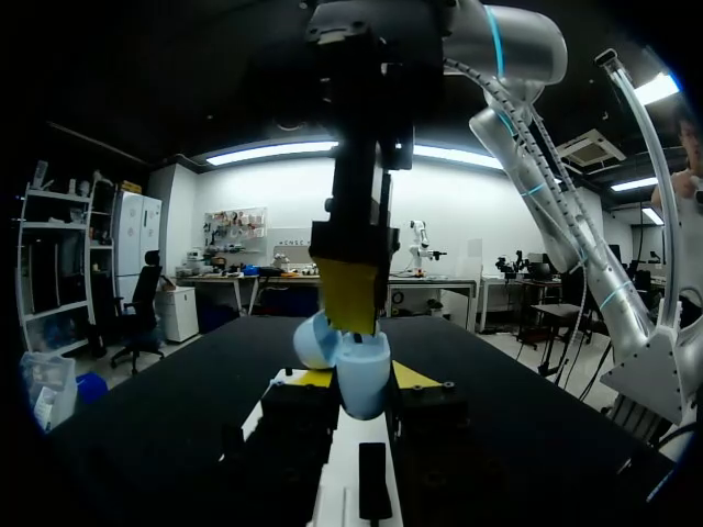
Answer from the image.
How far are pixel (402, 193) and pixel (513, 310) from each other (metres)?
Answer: approx. 2.59 m
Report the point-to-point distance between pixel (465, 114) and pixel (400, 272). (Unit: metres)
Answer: approx. 2.56 m
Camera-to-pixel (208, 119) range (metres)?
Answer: approx. 2.31 m
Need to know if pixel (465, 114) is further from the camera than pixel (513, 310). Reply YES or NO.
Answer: NO
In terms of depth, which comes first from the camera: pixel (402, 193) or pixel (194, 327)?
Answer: pixel (194, 327)
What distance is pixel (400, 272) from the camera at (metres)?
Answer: approx. 2.87 m
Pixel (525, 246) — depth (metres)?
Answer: approx. 3.23 m
